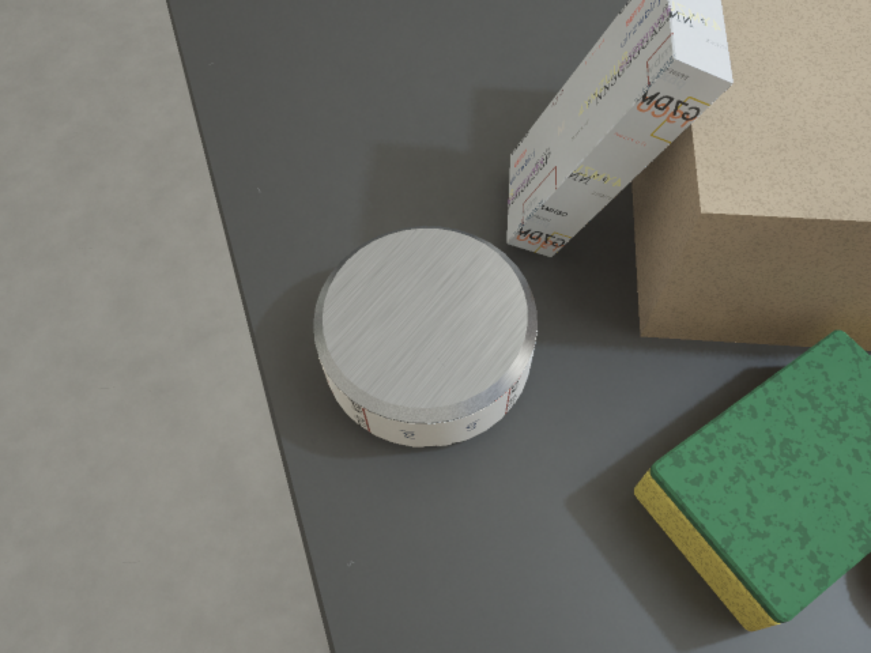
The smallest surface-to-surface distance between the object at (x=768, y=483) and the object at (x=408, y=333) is 2.2 inches.
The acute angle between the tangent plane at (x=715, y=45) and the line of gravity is 67°.
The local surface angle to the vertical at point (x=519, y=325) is 89°.
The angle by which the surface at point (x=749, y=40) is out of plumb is 90°.
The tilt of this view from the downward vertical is 28°.
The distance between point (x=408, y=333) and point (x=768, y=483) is 5.3 inches.
